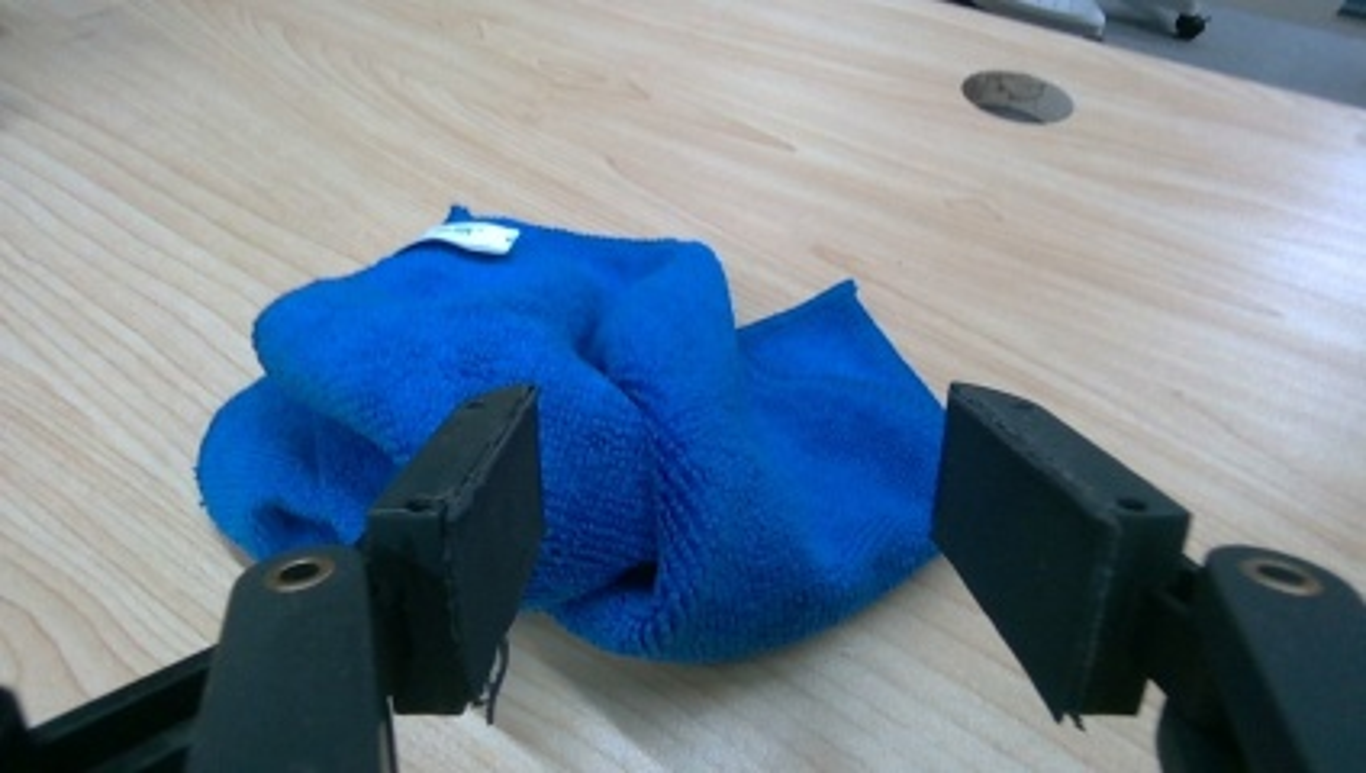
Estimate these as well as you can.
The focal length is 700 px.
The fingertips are 6 cm off the table.
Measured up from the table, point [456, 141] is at 0 cm.
